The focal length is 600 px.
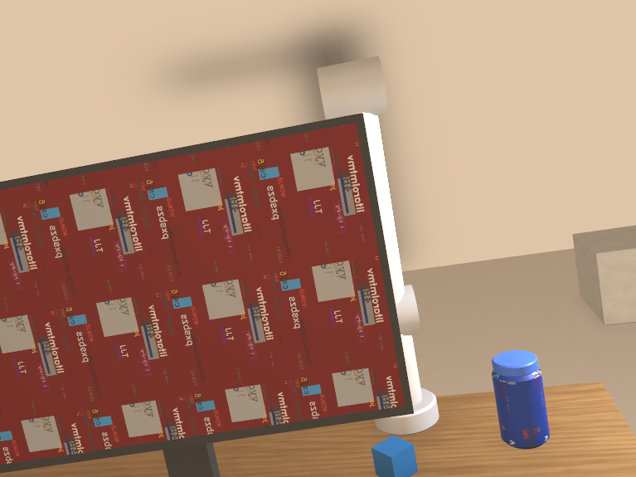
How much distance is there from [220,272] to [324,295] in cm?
12.1

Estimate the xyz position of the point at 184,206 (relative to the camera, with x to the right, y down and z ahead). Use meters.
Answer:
(-0.150, -0.036, 0.679)

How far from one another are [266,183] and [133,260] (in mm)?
179

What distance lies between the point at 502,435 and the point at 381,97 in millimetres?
483

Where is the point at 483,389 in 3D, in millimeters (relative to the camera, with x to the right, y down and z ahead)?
(731, 669, 2676)

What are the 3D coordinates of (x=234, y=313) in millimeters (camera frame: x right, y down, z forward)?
(-97, 87, 696)

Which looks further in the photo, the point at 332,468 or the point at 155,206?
the point at 332,468

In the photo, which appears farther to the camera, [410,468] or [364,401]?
[410,468]

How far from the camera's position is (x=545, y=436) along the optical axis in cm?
80.3

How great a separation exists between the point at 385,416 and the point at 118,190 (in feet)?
1.32

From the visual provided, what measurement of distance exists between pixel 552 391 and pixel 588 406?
2.80 inches

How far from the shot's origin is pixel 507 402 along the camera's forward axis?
799 mm

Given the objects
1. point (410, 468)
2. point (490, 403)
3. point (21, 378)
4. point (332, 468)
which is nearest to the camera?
point (21, 378)

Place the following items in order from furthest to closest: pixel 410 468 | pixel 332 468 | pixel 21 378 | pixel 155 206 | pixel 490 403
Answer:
1. pixel 490 403
2. pixel 332 468
3. pixel 410 468
4. pixel 21 378
5. pixel 155 206

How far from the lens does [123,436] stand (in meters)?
0.73

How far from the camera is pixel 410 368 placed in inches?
35.75

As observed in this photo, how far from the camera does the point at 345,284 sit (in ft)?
2.24

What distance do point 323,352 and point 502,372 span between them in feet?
0.85

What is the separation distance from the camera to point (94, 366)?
717 mm

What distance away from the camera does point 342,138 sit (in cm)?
65.5

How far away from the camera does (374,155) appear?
809mm

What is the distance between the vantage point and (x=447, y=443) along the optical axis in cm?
85.8
